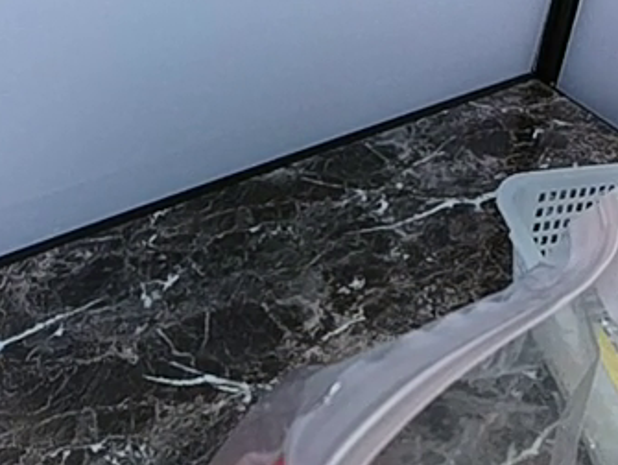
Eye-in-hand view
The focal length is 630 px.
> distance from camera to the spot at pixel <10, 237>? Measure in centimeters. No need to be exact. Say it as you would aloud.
fifty-five centimetres
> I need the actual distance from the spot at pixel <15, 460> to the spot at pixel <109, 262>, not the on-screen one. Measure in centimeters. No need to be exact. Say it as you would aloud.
twenty centimetres
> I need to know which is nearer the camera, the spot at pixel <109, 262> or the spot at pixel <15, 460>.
the spot at pixel <15, 460>
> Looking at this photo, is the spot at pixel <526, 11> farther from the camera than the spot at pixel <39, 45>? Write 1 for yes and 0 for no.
1
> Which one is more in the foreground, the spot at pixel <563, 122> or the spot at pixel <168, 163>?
the spot at pixel <168, 163>
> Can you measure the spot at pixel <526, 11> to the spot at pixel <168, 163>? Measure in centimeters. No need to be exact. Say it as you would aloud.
fifty-three centimetres
